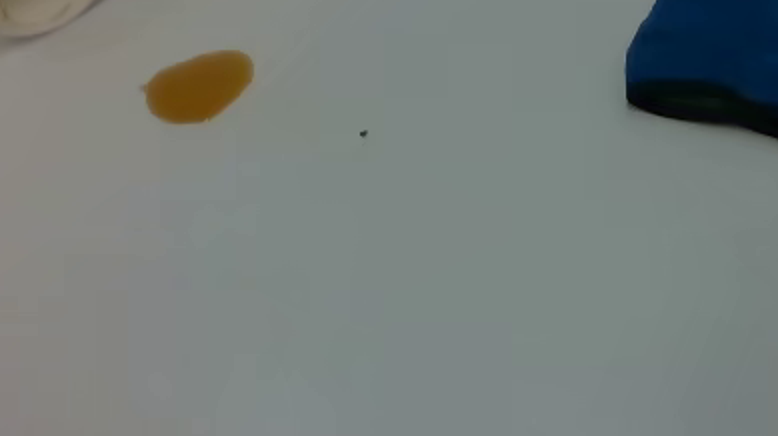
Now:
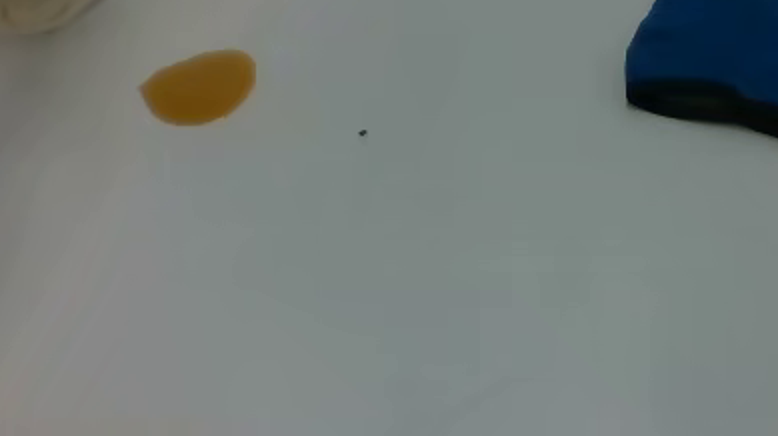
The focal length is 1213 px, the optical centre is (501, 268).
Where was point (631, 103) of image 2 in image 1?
[631, 103]
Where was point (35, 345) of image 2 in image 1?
[34, 344]
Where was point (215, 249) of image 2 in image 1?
[215, 249]
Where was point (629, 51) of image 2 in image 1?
[629, 52]
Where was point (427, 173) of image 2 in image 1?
[427, 173]
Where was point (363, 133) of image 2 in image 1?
[362, 134]
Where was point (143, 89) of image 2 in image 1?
[143, 88]
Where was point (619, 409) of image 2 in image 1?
[619, 409]
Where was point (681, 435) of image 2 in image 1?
[681, 435]
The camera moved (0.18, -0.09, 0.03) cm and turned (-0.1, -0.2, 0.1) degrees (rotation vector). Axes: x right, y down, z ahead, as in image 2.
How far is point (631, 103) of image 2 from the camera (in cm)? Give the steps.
Match in image 1: (631, 103)
Lens distortion: small
With the camera's turn undone = (631, 103) rotated by (0.1, 0.2, -0.1) degrees = (635, 101)
Shift in x = 635 - 631 = 4 px, too small to triangulate
Depth: about 60.0 cm
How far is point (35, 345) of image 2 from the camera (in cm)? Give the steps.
Match in image 1: (34, 344)
Lens distortion: small
With the camera's turn undone = (34, 344) rotated by (0.1, 0.2, -0.1) degrees = (39, 343)
Shift in x = 39 - 35 = 4 px, too small to triangulate
Depth: about 55.3 cm
